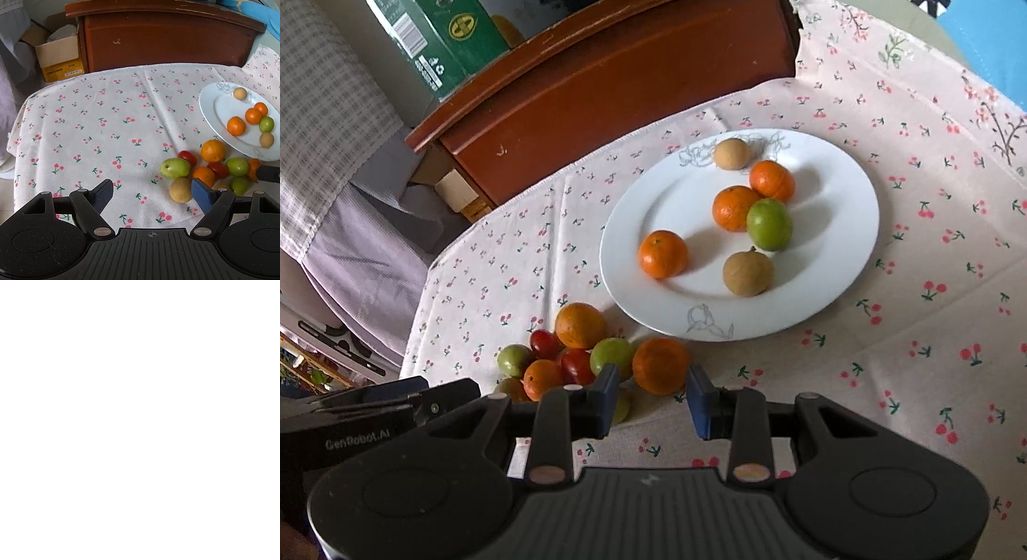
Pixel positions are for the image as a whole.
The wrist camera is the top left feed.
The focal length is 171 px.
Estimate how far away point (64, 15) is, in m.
0.48
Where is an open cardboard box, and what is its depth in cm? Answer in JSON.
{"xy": [58, 56], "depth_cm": 37.5}
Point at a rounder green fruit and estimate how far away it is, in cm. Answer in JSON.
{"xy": [236, 167], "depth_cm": 20.1}
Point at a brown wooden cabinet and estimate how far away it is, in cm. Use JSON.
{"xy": [164, 40], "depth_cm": 32.7}
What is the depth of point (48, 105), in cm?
27.2
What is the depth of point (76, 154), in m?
0.22
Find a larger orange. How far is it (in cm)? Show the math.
Position in the image: (212, 150)
Opposite edges: (211, 139), (214, 162)
Size in the image = sqrt((214 - 211)^2 + (162 - 139)^2) = 23 px
Real size ≈ 3.0 cm
Depth = focal length * real size / size in the image = 171 * 3.0 / 23 = 22.3 cm
